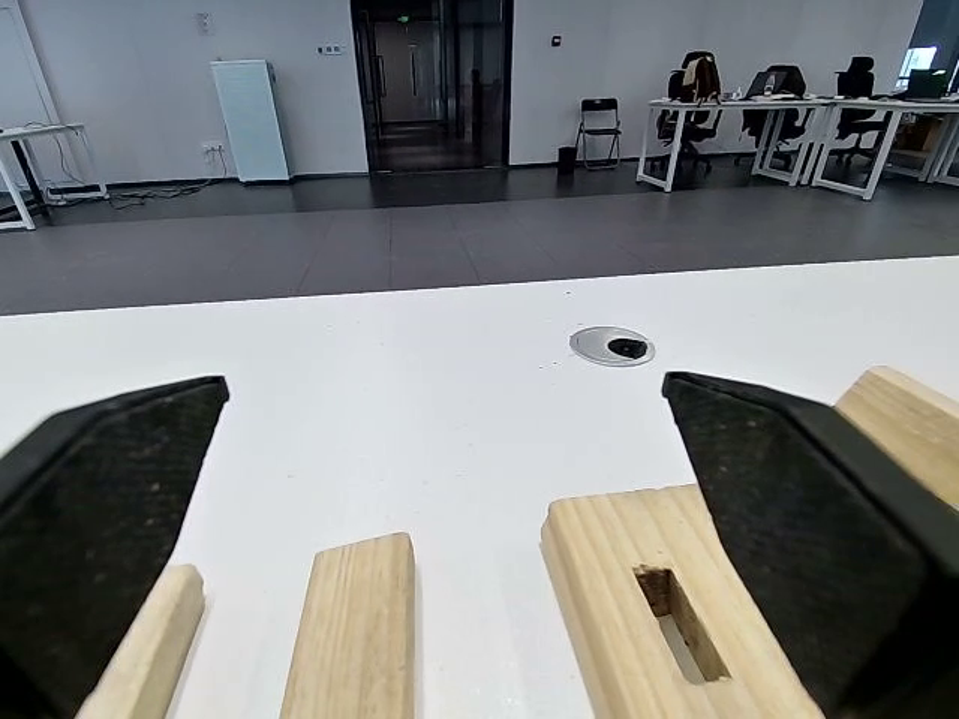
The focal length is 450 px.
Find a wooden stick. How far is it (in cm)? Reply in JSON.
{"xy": [351, 670], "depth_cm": 14.0}
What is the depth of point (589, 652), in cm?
15.0
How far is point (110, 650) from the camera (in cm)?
6.1
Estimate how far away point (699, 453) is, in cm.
8.4
